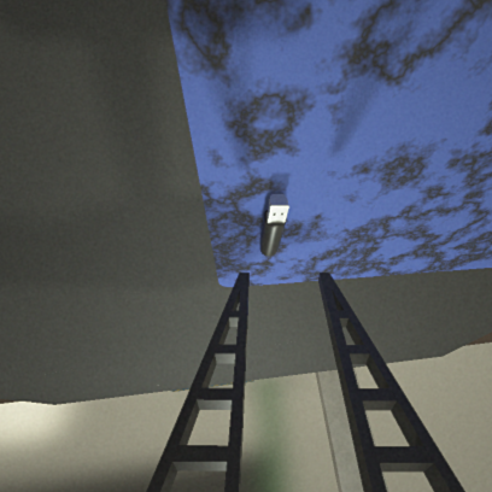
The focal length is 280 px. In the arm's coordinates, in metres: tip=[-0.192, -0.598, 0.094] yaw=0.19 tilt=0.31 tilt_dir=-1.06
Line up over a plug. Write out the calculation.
Plug: at (274, 224)
Going straight down, the gripper lands at: (277, 235)
Gap right in the picture ≈ -0.002 m
Gap up in the picture ≈ 0.007 m
Picture right, in the arm's axes = (cos(yaw), sin(yaw)) = (cos(0.19), sin(0.19)) = (0.982, 0.189)
Picture up, in the arm's axes = (-sin(yaw), cos(yaw)) = (-0.189, 0.982)
Move = gap right × picture right + gap up × picture up = -0.002 × (0.982, 0.189) + 0.007 × (-0.189, 0.982) = (-0.003, 0.006) m
New position = tip + move = (-0.192, -0.598) + (-0.003, 0.006) = (-0.195, -0.592) m
Distance to move = √((-0.003)² + 0.006²) = 0.007 m
Lined up before the move (within 0.02 m)? 0.007 < 0.02, so yes
